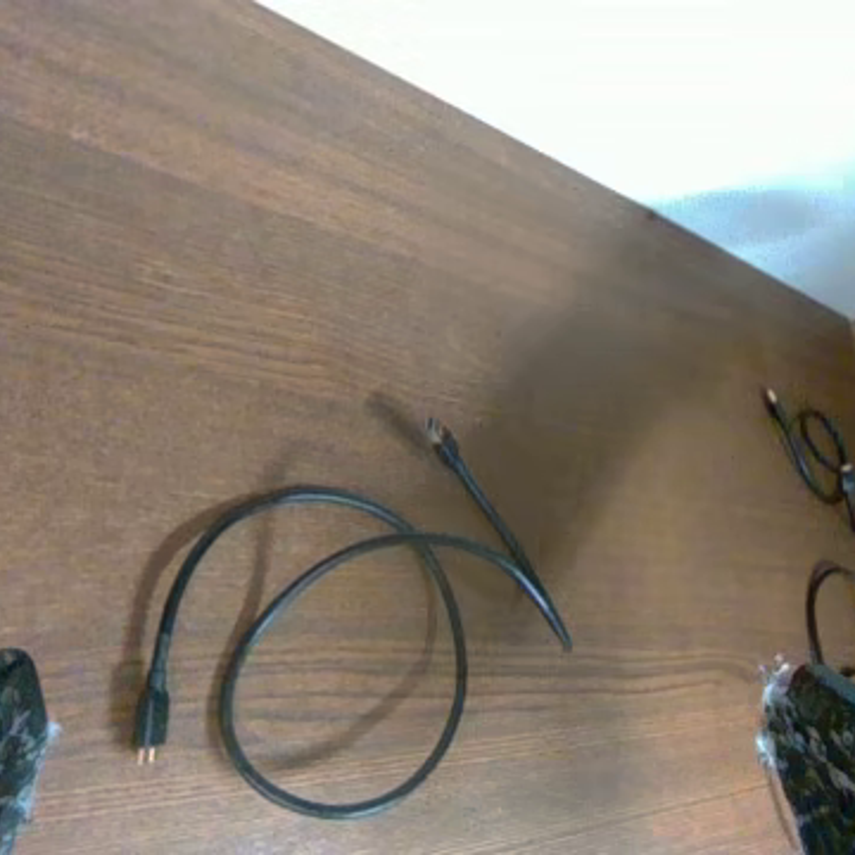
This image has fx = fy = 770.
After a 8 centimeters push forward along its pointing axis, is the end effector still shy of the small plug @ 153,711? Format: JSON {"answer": true}
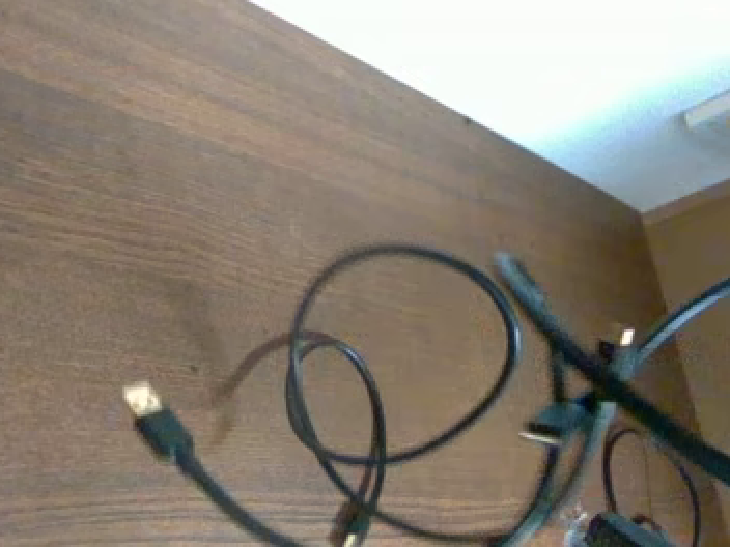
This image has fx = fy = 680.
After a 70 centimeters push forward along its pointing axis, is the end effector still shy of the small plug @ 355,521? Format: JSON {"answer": false}
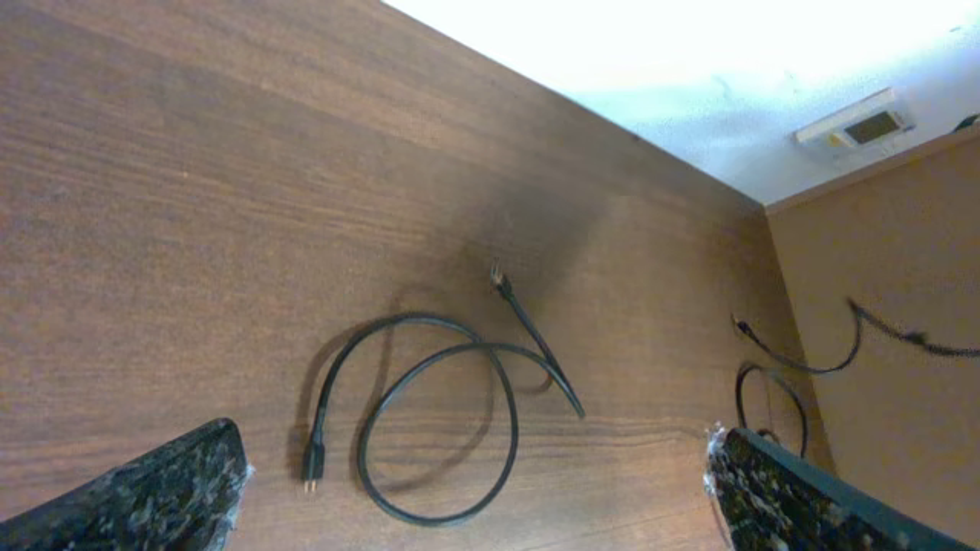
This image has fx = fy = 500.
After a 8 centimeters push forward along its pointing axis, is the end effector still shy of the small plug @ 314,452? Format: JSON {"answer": true}
